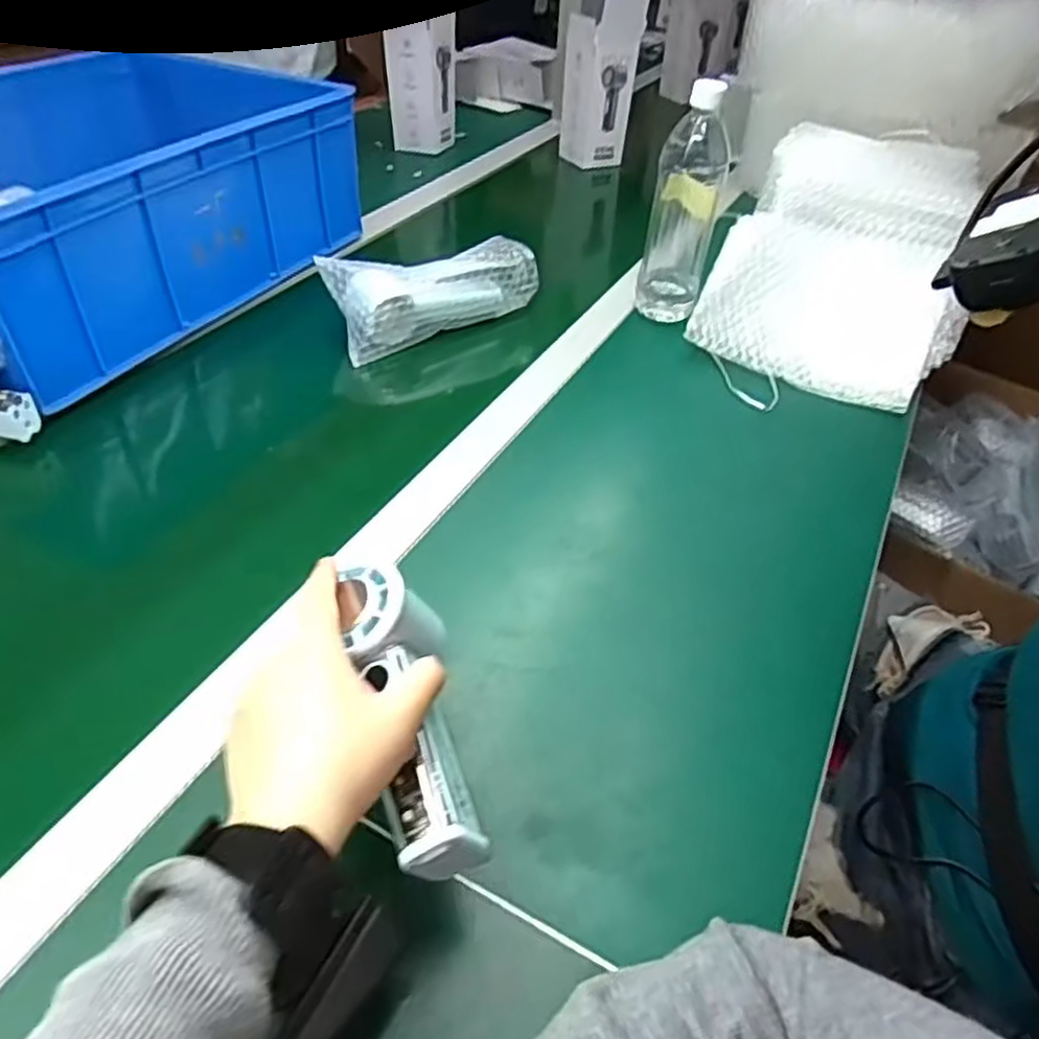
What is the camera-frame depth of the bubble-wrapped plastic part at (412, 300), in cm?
76.6
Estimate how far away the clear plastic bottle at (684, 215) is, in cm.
77.3
